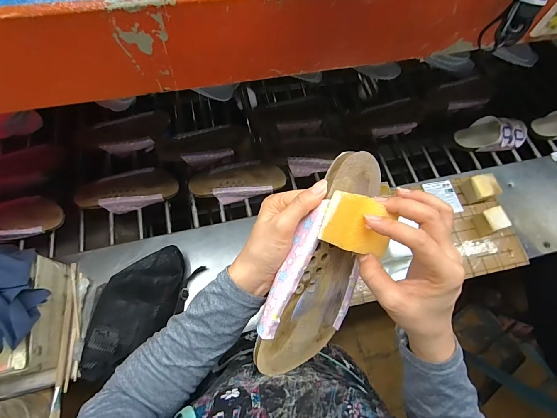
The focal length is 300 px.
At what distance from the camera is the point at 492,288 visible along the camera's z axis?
54.89 inches

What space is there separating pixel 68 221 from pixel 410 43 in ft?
2.721

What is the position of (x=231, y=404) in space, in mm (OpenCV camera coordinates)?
(-36, 151, 233)

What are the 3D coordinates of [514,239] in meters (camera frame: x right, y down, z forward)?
(0.540, 0.070, 0.689)

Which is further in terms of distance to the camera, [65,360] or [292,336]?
[65,360]

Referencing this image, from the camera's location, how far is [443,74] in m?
1.022

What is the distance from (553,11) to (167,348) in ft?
1.950

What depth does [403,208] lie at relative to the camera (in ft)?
0.816

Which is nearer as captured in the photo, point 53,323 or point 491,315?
point 53,323

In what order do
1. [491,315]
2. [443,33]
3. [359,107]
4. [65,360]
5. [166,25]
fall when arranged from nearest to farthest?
[166,25]
[443,33]
[65,360]
[359,107]
[491,315]

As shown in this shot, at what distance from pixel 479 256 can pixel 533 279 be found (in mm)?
323

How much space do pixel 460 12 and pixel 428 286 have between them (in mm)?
316

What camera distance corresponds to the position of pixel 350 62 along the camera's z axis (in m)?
0.372

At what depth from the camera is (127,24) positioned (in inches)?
10.68

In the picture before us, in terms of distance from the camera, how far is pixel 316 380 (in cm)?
26.4

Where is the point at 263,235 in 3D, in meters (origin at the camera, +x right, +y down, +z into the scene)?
(-0.014, 0.025, 0.279)

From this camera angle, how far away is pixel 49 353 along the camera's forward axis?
1.782 feet

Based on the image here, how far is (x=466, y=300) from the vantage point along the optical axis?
1400mm

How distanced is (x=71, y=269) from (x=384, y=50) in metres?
0.690

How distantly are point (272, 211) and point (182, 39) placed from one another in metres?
0.189

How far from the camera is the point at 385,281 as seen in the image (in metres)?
0.247

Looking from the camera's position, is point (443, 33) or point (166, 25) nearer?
point (166, 25)

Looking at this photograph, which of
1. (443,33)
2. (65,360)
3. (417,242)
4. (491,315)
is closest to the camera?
(417,242)
